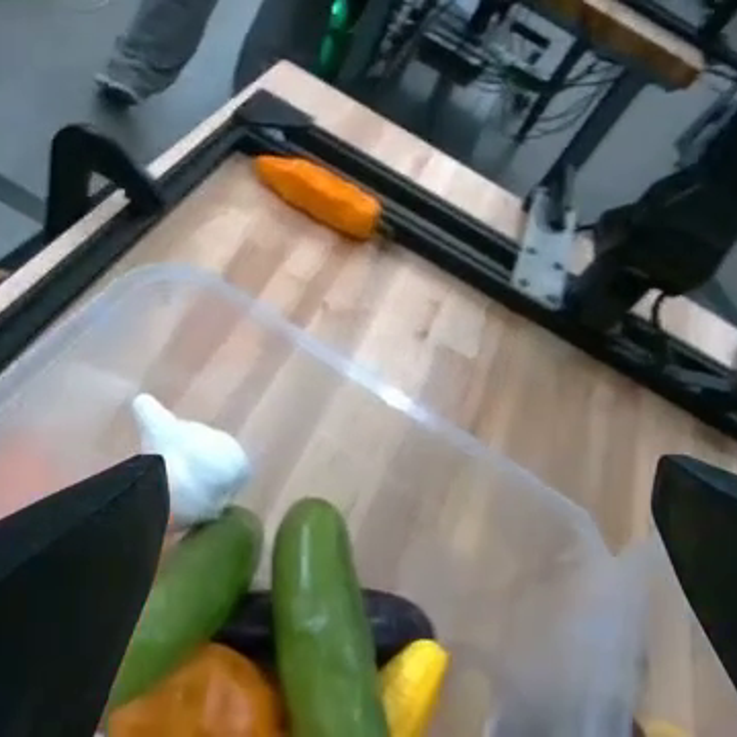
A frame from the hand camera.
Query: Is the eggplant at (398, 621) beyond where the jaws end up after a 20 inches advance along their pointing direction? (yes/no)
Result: No
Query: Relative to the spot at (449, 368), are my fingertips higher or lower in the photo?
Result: Lower
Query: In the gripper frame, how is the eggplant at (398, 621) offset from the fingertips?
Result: 0.4 inches to the right; 7.5 inches down; 7.6 inches forward
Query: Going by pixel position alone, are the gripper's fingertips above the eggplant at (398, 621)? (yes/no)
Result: Yes
